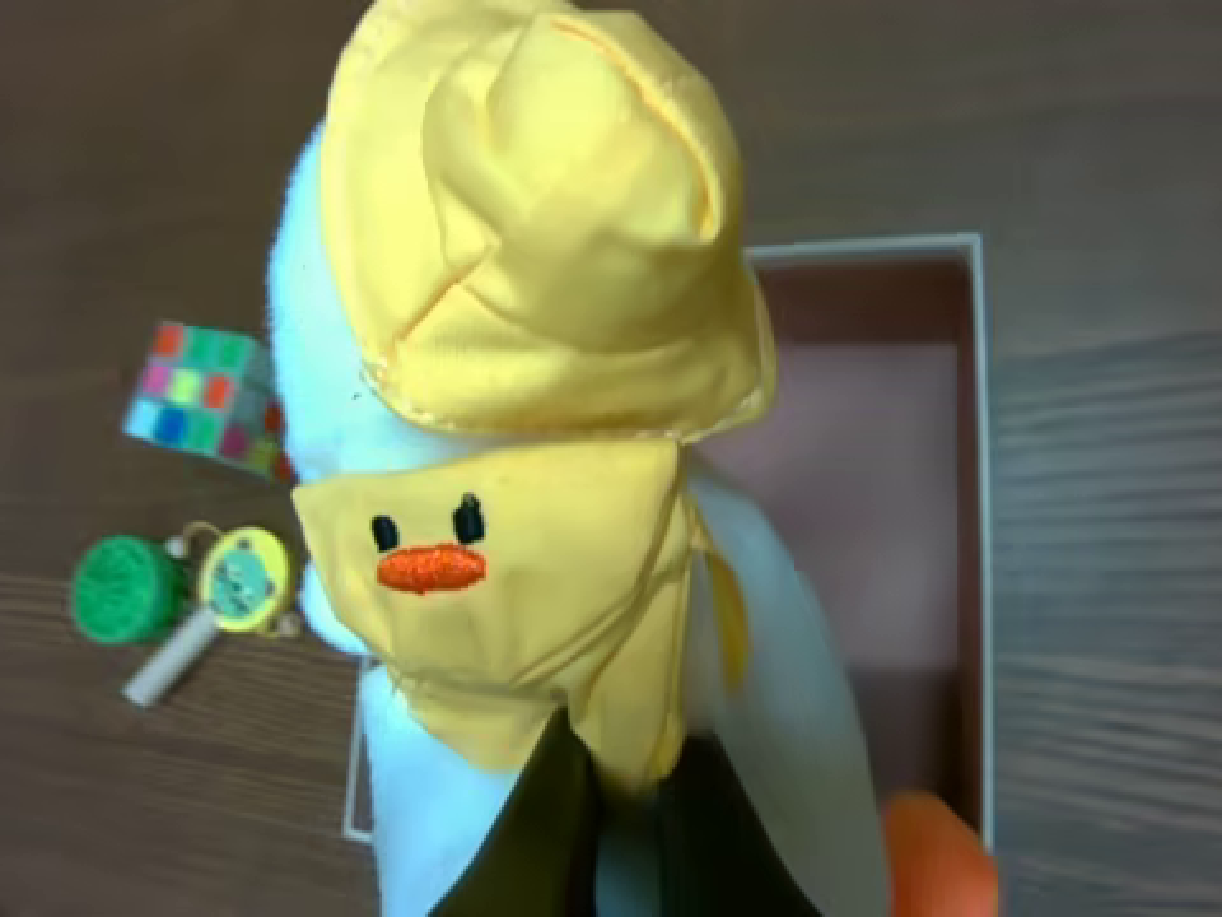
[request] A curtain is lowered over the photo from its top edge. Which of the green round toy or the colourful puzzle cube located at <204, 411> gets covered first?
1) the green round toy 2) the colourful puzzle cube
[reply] 2
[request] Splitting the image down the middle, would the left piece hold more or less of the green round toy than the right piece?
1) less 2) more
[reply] 2
